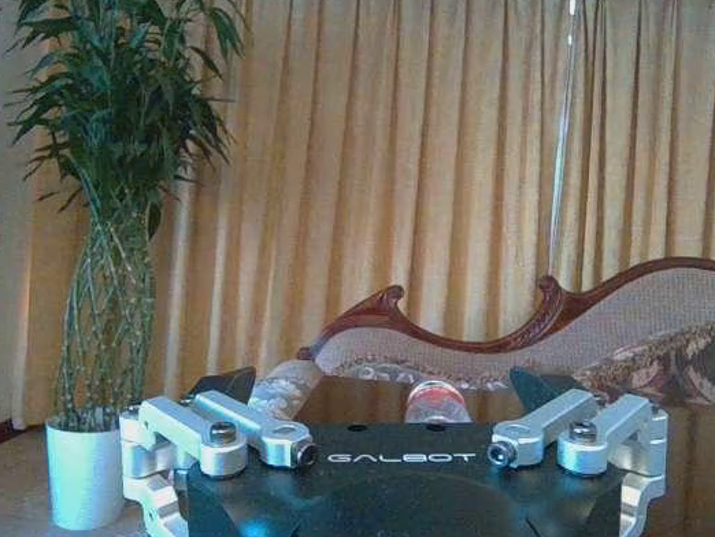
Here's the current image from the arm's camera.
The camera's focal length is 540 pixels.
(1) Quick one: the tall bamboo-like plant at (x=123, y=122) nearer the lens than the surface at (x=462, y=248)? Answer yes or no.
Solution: Yes
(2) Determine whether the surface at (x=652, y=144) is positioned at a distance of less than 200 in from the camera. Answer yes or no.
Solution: Yes
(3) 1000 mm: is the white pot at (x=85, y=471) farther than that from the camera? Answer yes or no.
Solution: Yes
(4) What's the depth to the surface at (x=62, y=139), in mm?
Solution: About 2032 mm
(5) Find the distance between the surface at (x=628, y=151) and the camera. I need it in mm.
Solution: About 2471 mm
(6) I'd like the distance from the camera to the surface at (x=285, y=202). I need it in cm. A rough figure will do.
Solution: About 255 cm
